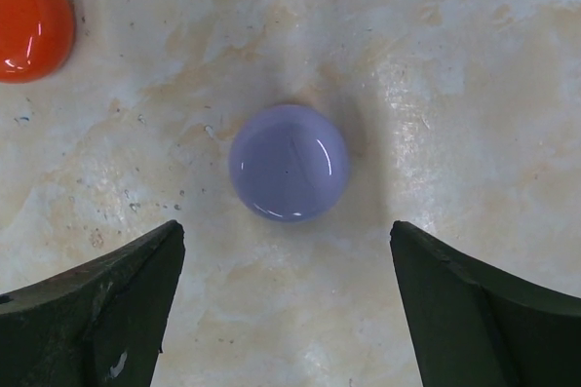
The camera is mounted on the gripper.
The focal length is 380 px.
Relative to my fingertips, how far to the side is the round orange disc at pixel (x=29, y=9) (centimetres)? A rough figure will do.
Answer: 9 cm left
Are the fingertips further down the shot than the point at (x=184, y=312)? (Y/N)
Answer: N
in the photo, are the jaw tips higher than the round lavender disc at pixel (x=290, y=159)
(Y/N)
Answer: N
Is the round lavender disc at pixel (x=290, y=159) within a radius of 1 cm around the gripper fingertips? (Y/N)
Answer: N
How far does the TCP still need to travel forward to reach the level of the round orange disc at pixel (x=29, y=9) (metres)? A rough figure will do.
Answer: 0.06 m
